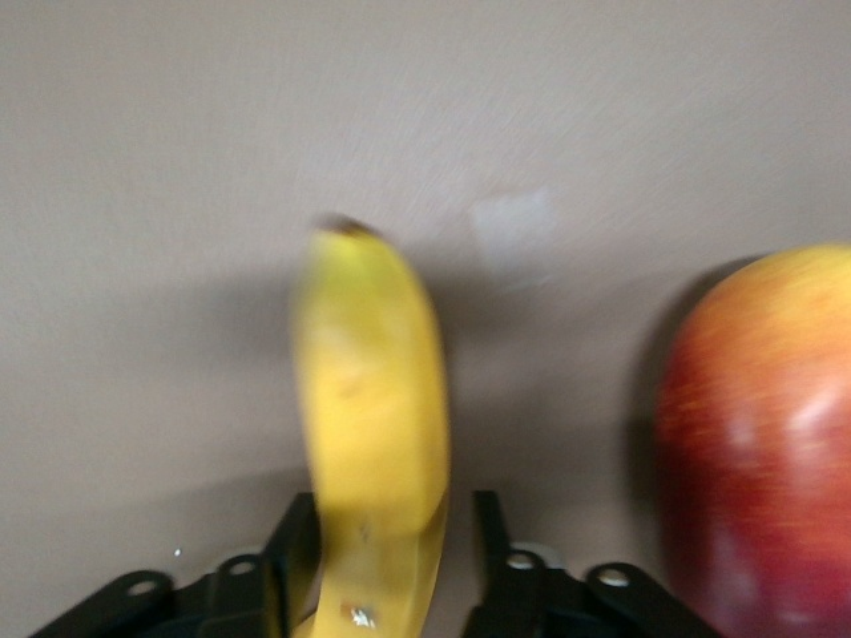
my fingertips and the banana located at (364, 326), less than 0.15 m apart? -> Yes
